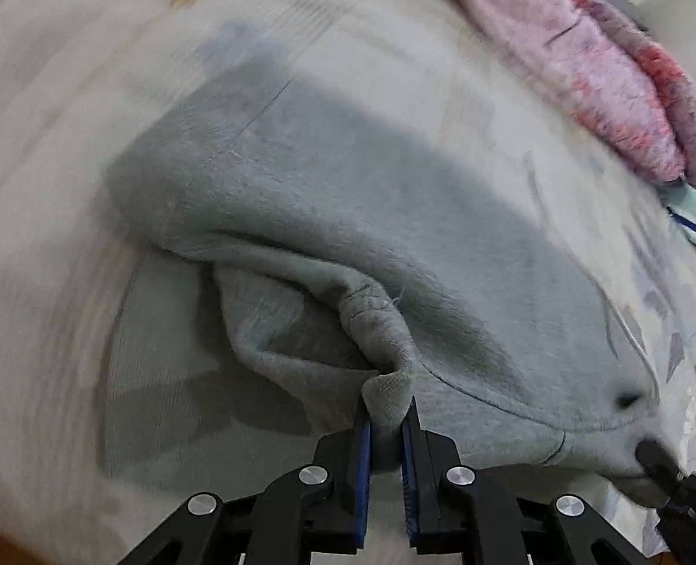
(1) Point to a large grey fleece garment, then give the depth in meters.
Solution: <385, 221>, 0.21 meters
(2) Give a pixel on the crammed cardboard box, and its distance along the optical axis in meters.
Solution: No crammed cardboard box in this image.
